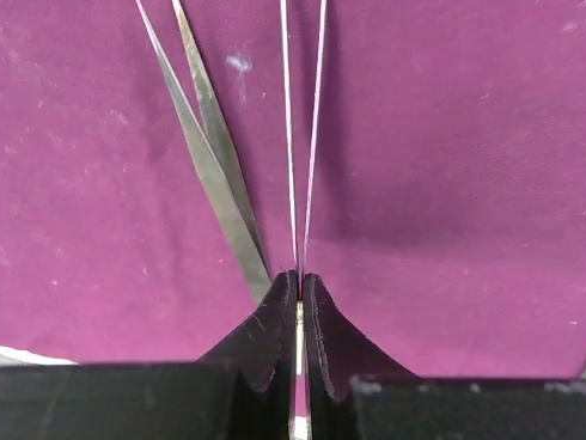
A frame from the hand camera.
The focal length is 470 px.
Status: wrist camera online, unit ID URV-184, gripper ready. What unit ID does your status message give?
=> The status message gives the unit ID as URV-184.
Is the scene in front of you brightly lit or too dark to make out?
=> Brightly lit
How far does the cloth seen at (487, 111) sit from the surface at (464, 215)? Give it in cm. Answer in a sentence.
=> My estimate is 3.5 centimetres.
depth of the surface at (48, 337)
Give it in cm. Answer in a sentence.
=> Its depth is about 26.1 centimetres.
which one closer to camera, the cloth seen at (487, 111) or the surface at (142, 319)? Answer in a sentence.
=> It's the cloth seen at (487, 111).
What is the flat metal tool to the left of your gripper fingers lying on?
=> A purple-pink surface
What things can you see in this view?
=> Tweezer-like metal tool, thin metal prongs, purple-pink surface, black gripper fingers
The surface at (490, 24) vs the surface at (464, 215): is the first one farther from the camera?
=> No.
